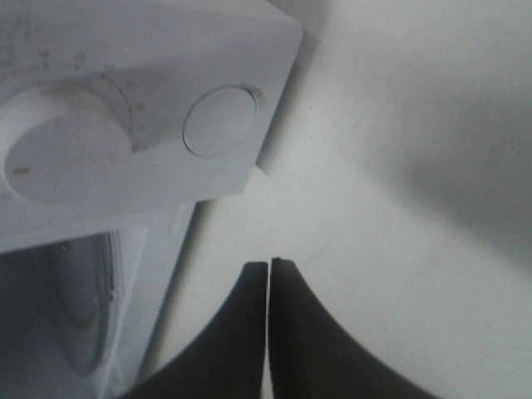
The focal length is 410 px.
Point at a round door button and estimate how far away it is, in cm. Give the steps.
Location: (221, 119)
Endpoints: (188, 149), (250, 92)
Size in the image = √((250 - 188)² + (149 - 92)²) = 84 px
True size ≈ 3.5 cm
Depth = focal length · true size / size in the image = 410 · 3.5 / 84 = 17.1 cm
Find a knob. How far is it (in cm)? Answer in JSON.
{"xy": [62, 159], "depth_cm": 12.5}
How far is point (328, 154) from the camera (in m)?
0.190
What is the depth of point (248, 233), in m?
0.245
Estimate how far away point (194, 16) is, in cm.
13.9
